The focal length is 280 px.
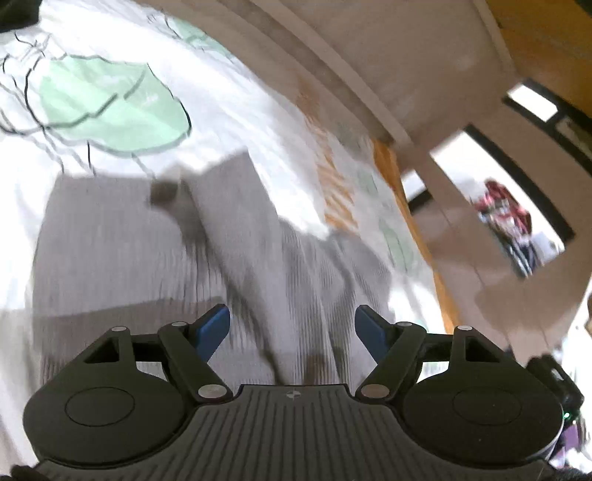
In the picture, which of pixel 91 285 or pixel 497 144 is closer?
pixel 91 285

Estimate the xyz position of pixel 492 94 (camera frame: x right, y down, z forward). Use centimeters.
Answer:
(95.4, -72.8, 89.6)

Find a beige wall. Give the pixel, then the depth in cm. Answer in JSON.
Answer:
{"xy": [456, 237], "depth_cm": 85.8}

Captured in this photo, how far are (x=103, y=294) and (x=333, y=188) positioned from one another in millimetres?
469

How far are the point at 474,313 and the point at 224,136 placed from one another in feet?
2.756

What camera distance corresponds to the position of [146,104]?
27.7 cm

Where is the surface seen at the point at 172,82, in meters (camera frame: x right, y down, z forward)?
(-0.190, -0.262, 0.348)

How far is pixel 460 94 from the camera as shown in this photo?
996mm

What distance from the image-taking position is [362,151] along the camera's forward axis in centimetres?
97.3

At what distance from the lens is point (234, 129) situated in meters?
0.397

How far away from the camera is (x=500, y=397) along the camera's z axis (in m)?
0.047

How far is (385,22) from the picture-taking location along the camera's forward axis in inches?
30.17

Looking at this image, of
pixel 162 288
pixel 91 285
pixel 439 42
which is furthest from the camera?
pixel 439 42

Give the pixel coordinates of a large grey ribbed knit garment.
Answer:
[154, 259]

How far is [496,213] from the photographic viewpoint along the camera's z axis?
1188 millimetres

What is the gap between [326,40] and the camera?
83.5 centimetres

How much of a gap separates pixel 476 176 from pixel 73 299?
72.55 inches

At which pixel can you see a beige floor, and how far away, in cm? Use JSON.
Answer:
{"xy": [481, 259], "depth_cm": 75.8}

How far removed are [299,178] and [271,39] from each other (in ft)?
2.444

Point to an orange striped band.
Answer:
(336, 185)

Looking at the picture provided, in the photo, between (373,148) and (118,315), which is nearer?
(118,315)
